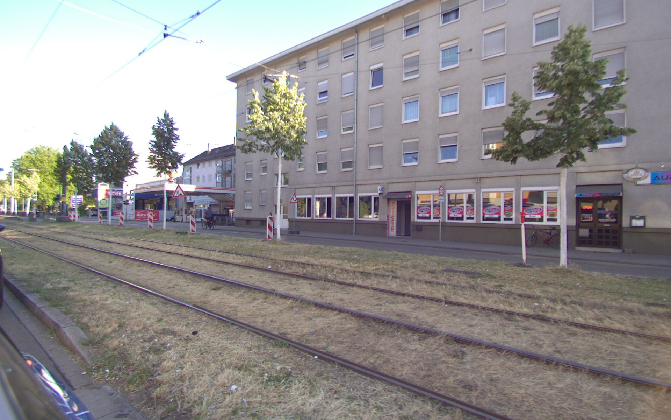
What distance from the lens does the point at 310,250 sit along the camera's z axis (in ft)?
39.7

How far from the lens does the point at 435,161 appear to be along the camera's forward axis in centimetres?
2109

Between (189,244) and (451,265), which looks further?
(189,244)

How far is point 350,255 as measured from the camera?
10636 millimetres

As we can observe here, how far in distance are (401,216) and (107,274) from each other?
64.9ft

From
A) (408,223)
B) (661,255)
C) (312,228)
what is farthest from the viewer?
(312,228)

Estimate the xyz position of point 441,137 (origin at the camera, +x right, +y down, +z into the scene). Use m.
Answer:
(6.72, -4.17, 20.99)

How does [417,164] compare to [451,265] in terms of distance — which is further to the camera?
[417,164]

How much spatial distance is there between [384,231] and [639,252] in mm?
12780

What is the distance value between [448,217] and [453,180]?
6.95ft

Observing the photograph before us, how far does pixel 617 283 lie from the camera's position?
6714 millimetres

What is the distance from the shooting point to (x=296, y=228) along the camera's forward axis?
2888cm

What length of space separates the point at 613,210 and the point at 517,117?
12.2 meters

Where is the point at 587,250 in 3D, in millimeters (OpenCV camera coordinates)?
(11187, 1763, 15186)

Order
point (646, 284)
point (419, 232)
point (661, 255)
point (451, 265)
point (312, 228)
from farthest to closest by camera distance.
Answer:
point (312, 228)
point (419, 232)
point (661, 255)
point (451, 265)
point (646, 284)

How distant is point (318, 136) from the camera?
1081 inches

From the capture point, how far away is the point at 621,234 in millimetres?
15728

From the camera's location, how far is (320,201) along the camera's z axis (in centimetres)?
3192

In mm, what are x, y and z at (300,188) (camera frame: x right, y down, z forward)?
(-2467, -1650, 28670)

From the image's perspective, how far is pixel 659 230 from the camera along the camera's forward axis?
14709mm

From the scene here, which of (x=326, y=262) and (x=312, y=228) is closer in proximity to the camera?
(x=326, y=262)

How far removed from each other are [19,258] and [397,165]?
1896cm

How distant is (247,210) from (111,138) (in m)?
12.3
